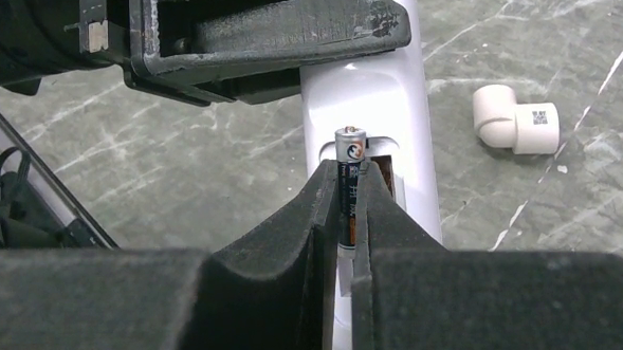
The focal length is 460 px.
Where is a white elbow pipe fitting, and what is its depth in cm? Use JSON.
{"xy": [515, 126], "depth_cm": 32.8}
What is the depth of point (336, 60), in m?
0.157
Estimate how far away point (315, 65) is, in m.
0.159
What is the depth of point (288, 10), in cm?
15.2
